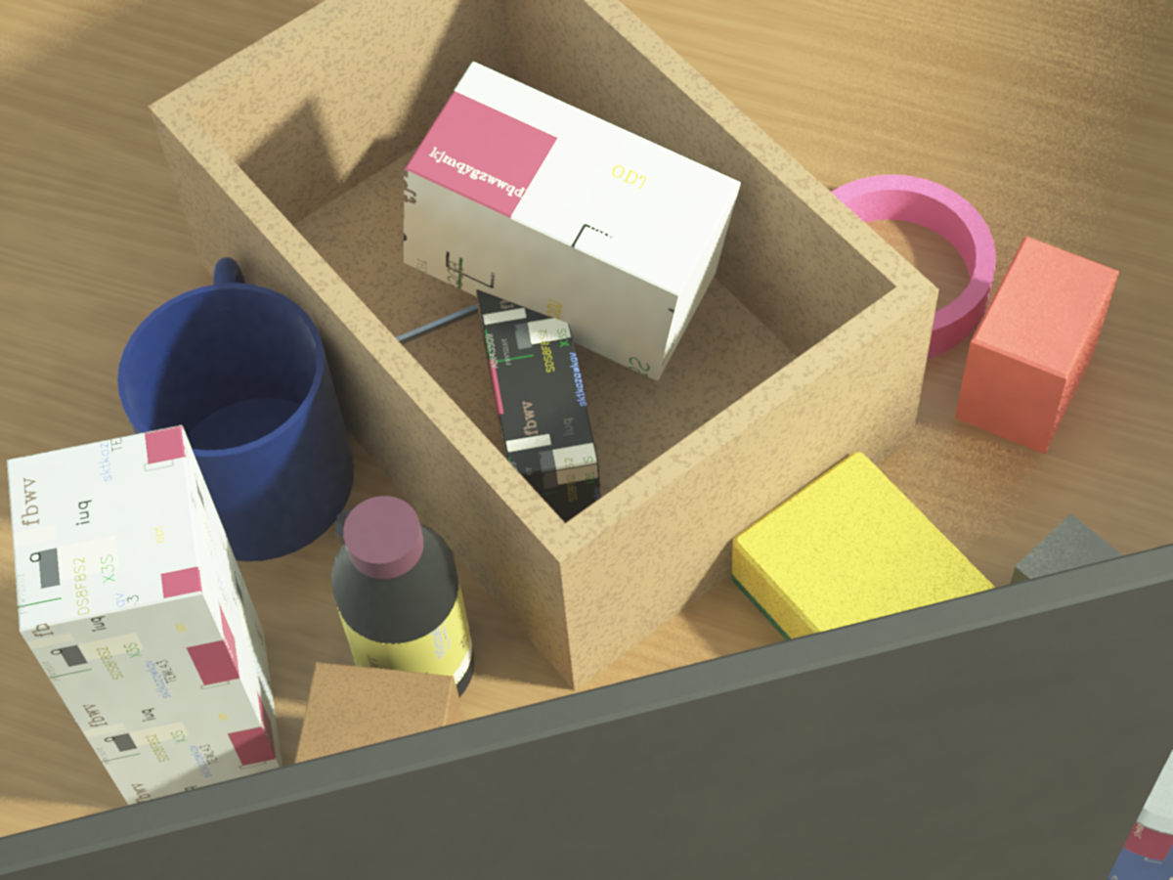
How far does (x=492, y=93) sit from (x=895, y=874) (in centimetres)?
46.1

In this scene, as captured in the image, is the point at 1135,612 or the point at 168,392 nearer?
the point at 1135,612

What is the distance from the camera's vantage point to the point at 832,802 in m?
0.50

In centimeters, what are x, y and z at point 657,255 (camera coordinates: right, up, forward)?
(3.0, 7.8, 88.8)

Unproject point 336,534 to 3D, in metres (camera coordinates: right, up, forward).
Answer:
(-0.113, -0.043, 0.947)

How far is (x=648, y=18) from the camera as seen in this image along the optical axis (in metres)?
1.11

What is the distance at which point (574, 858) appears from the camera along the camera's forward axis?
49.2 centimetres

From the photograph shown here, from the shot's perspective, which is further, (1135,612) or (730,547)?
(730,547)

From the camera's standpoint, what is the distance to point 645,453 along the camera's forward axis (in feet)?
3.18

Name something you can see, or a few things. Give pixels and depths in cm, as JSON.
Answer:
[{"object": "bottle", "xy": [401, 594], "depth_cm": 82.5}, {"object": "box", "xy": [142, 613], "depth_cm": 74.9}]

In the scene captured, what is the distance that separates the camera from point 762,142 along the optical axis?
35.86 inches

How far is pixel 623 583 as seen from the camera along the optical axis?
33.99 inches

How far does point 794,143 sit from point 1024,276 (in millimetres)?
176

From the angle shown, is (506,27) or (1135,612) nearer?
(1135,612)

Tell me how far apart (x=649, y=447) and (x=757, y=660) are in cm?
53.7

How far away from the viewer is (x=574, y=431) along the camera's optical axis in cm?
91.5

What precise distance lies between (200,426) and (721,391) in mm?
246

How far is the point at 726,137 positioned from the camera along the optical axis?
919 millimetres
